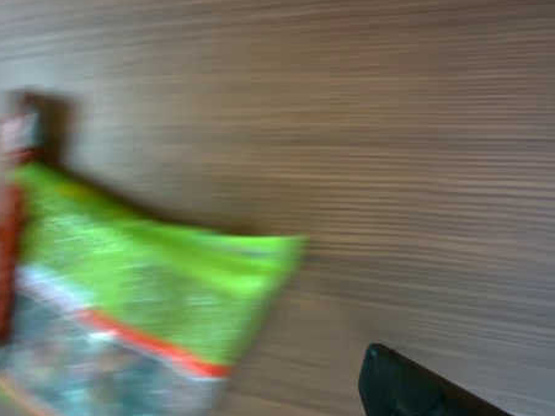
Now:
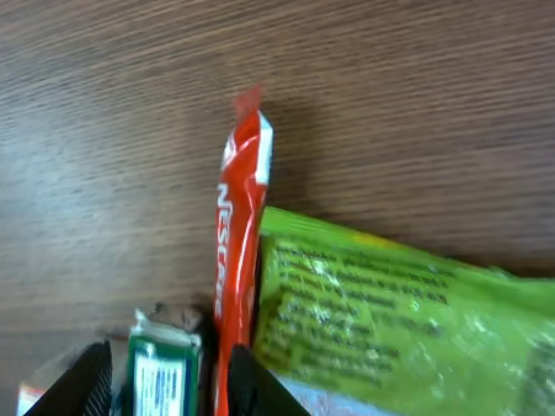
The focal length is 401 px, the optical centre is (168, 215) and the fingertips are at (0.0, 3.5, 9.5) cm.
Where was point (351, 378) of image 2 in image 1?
[63, 261]
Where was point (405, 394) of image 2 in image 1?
[83, 271]
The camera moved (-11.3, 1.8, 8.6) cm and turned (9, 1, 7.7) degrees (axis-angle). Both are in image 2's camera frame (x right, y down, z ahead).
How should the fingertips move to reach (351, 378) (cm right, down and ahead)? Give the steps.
Match in image 1: (63, 261)
Lens distortion: small
With the camera's turn undone = (63, 261) rotated by (-9, -1, -7.7) degrees = (64, 342)
Disparity in x = 64 - 351 = -287 px
Pixels from centre = 64 - 168 = -104 px
Depth = (focal length × move right - pixels from centre × move ahead) / disparity = (401 × (-11.3) - (-104) × 8.6) / (-287) = (-4531.3 - (-894.4)) / (-287) = -3636.9 / (-287) = 12.7 cm
Right of the camera = (x - centre x) × depth / focal length = (351 - 168) × 12.7 / 401 = 5.8 cm
Down from the camera = (y - centre y) × depth / focal length = (378 - 215) × 12.7 / 401 = 5.2 cm
From the fingertips = (right, down, depth) - fingertips = (5.8, 5.2, 12.7) - (0.0, 3.5, 9.5) = (5.8, 1.7, 3.2) cm
Between the fingers? no
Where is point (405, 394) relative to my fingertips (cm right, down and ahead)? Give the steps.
Match in image 1: (83, 271)
Lens distortion: small
With the camera's turn undone = (83, 271) rotated by (-9, -1, -7.7) degrees = (85, 349)
Disparity in x = 85 - 405 = -320 px
Pixels from centre = 85 - 168 = -83 px
Depth = (focal length × move right - pixels from centre × move ahead) / disparity = (401 × (-11.3) - (-83) × 8.6) / (-320) = (-4531.3 - (-713.8)) / (-320) = -3817.5 / (-320) = 11.9 cm
Right of the camera = (x - centre x) × depth / focal length = (405 - 168) × 11.9 / 401 = 7.0 cm
Down from the camera = (y - centre y) × depth / focal length = (394 - 215) × 11.9 / 401 = 5.3 cm
From the fingertips = (right, down, depth) - fingertips = (7.0, 5.3, 11.9) - (0.0, 3.5, 9.5) = (7.0, 1.8, 2.4) cm
Between the fingers? no
